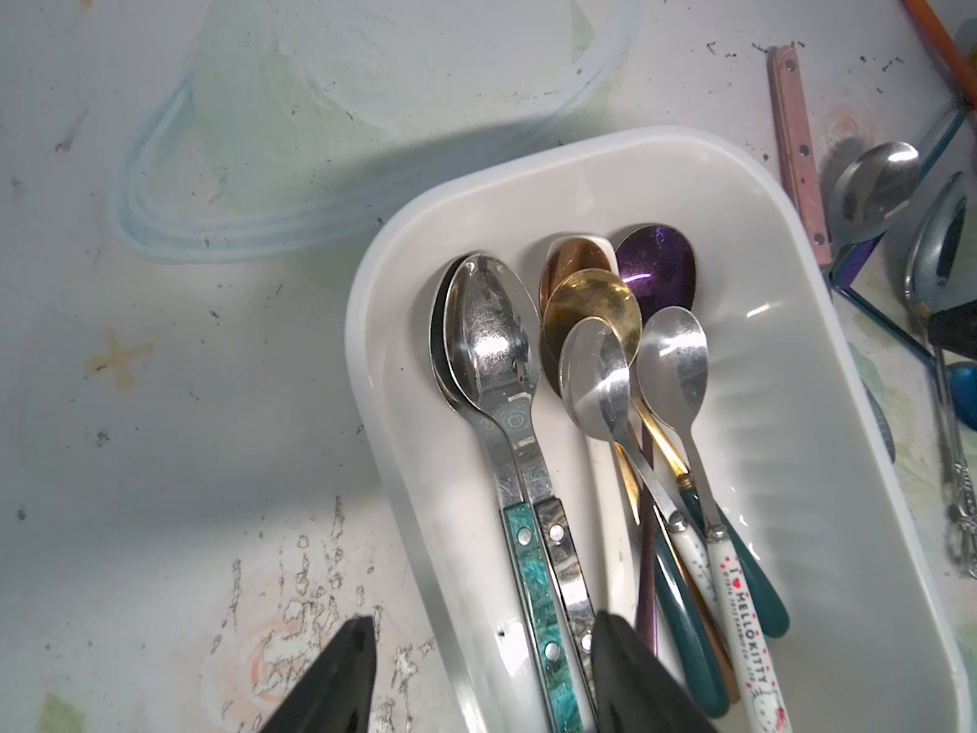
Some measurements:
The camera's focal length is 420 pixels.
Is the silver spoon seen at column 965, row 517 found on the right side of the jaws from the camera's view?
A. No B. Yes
B
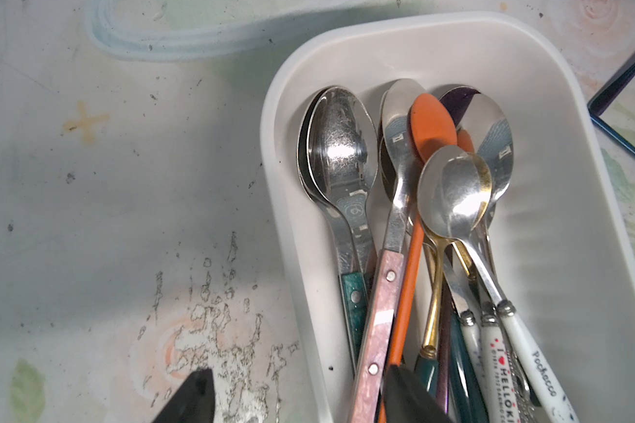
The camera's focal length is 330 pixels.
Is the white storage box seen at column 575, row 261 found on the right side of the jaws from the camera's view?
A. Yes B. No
A
